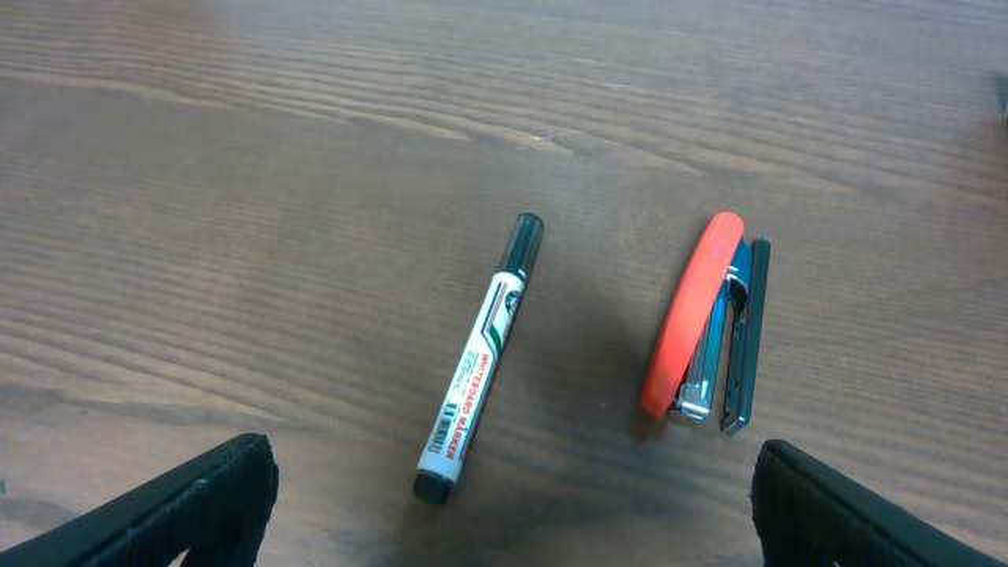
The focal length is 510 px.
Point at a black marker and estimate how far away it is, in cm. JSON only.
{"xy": [478, 363], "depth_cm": 20.9}
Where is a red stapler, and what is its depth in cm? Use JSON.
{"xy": [704, 334], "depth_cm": 21.5}
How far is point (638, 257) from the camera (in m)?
0.255
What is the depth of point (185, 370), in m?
0.223
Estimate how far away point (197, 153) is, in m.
0.298
